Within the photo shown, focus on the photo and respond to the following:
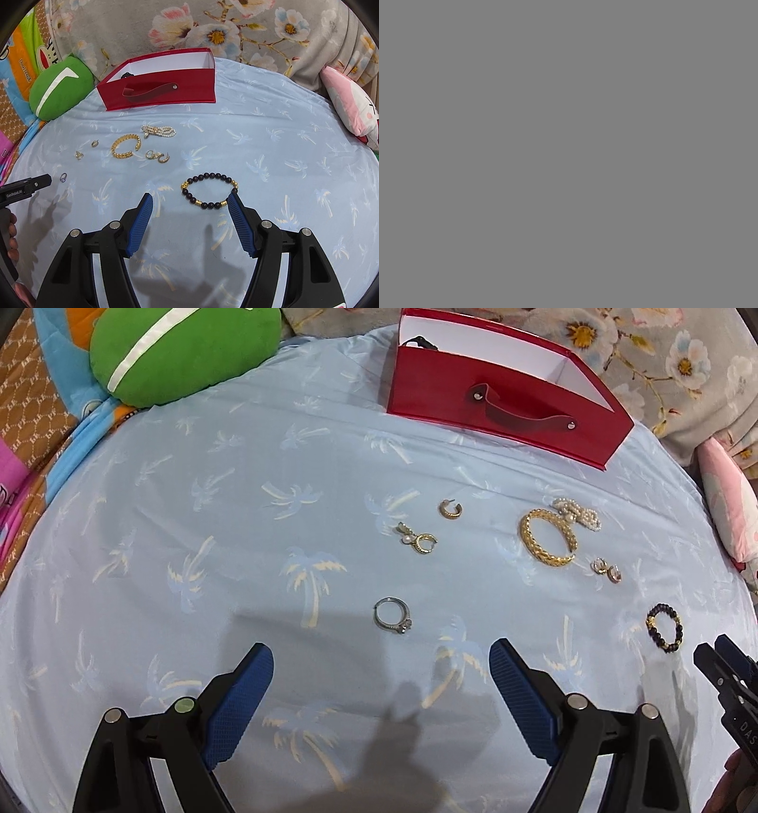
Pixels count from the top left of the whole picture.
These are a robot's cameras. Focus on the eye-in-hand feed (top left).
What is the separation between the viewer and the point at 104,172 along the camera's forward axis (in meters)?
0.217

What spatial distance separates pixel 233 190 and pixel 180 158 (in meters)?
0.095

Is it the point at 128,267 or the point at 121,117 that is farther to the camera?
the point at 121,117

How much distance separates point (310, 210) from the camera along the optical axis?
15.1 cm

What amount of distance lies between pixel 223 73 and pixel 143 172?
0.445 metres

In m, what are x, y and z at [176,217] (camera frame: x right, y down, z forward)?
(-0.017, 0.070, 0.167)

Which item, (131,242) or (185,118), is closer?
(131,242)

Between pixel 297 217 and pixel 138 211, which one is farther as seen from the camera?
pixel 297 217

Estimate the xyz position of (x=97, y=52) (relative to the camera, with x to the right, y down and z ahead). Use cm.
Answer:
(-41.3, -47.4, 42.0)

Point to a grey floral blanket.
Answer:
[237,31]

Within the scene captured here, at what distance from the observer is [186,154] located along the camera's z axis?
0.238 metres

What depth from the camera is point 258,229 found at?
7.1cm

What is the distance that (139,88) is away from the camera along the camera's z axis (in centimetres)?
32.4

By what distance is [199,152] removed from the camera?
0.781 feet

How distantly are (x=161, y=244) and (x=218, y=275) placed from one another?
72 millimetres

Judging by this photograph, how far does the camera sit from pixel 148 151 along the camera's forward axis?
23.8 cm

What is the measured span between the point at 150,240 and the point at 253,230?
0.124m

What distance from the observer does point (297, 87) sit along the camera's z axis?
1.334 ft
